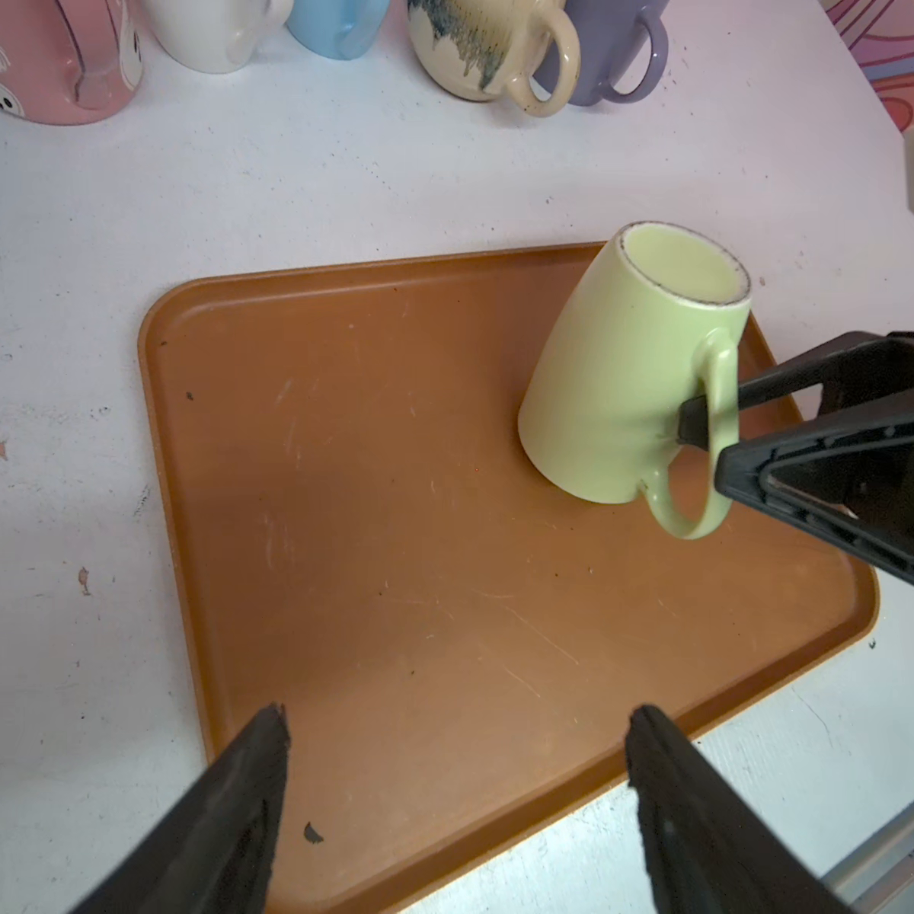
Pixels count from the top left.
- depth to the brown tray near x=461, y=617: 24.5 centimetres
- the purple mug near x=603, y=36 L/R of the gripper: Right
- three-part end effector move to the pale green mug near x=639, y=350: 7.6 centimetres to the right, 2.7 centimetres up and 14.3 centimetres forward
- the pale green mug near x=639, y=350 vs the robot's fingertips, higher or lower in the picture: Higher
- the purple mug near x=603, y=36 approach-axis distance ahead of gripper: 36.8 centimetres
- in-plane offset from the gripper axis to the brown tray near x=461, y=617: 0.3 centimetres to the right and 9.0 centimetres down
